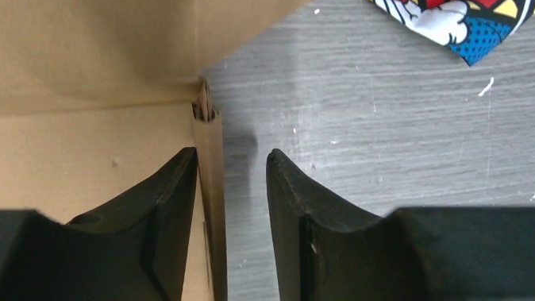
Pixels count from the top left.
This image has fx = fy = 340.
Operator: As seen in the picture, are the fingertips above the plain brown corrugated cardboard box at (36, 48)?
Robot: No.
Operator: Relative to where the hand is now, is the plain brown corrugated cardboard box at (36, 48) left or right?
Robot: Left.
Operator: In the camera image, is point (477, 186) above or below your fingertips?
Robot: Below.
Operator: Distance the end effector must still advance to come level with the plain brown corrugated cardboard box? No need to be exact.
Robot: Around 3 cm.
